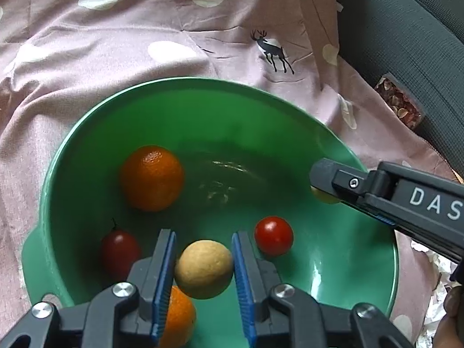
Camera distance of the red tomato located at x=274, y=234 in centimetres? 18.6 centimeters
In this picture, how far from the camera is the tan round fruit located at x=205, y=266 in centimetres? 10.0 centimeters
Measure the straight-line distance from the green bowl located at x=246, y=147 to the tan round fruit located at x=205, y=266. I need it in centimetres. 14.7 centimeters
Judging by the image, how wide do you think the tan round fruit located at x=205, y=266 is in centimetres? 2.3 centimeters
